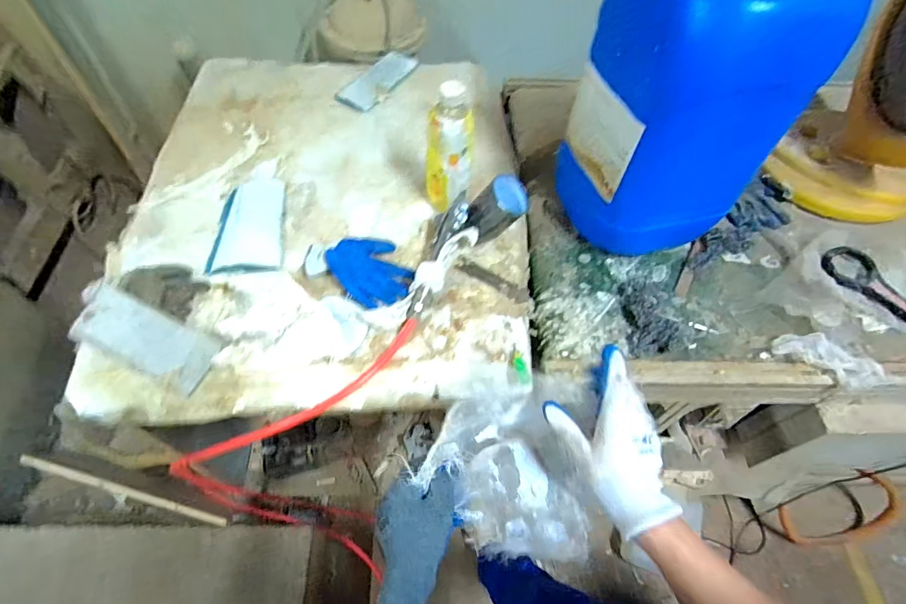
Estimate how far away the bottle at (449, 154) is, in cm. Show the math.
Edge pixels: (452, 79), (445, 212)
Real size ≈ 24.1 cm
Size in the image = sqrt((452 - 445)^2 + (212 - 79)^2) = 133 px
Focal length ≈ 440 px
Depth = focal length * real size / size in the image = 440 * 24.1 / 133 = 79.7 cm
